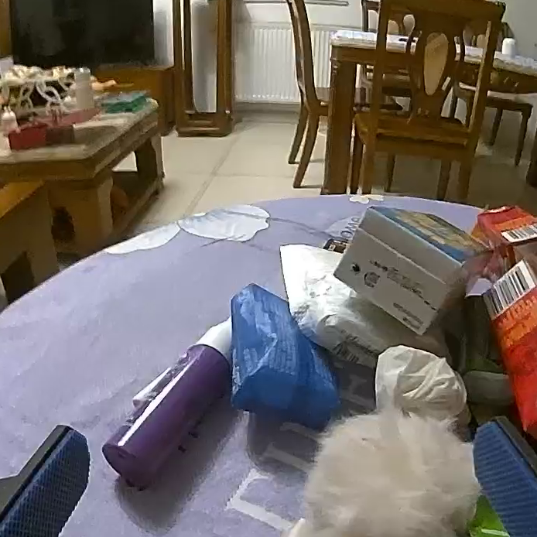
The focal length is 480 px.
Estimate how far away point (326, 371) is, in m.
0.217
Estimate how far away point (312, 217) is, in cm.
42.2
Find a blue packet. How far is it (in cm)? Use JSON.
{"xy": [282, 358], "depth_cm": 21.1}
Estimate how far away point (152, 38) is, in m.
2.878
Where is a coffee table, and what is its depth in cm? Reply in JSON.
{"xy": [7, 157], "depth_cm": 147.2}
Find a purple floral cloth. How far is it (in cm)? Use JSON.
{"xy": [76, 319], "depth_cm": 28.7}
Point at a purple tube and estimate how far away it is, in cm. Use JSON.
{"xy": [169, 416], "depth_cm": 20.3}
